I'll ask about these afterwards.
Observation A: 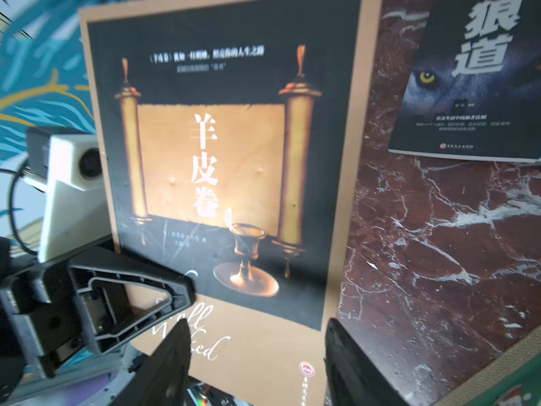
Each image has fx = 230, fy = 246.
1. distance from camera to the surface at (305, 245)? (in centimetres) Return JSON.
{"answer_cm": 11.2}
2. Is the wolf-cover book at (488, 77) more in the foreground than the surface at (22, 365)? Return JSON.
{"answer": false}
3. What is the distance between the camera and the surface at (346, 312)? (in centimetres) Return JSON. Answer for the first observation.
{"answer_cm": 35.9}
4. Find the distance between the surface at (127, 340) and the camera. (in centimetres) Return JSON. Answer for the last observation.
{"answer_cm": 14.8}
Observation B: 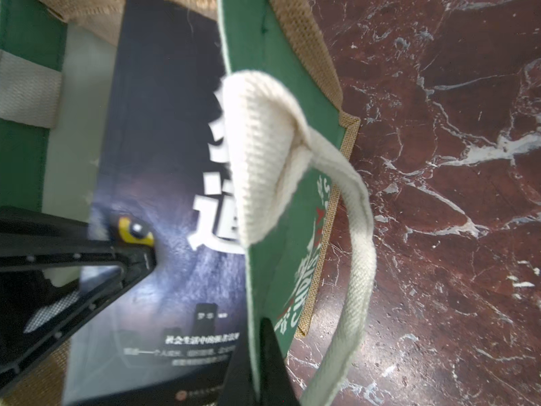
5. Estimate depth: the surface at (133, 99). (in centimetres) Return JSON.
{"answer_cm": 10.7}
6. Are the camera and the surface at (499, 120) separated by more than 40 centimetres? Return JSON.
{"answer": false}
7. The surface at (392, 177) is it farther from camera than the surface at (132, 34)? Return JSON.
{"answer": true}
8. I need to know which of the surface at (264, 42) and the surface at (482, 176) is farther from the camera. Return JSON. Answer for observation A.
{"answer": "surface at (482, 176)"}
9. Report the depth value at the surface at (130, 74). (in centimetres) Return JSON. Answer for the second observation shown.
{"answer_cm": 10.4}
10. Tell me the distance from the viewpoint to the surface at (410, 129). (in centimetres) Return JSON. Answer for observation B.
{"answer_cm": 25.0}
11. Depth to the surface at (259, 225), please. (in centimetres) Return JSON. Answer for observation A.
{"answer_cm": 11.7}
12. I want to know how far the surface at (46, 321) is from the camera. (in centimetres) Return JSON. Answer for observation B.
{"answer_cm": 10.5}
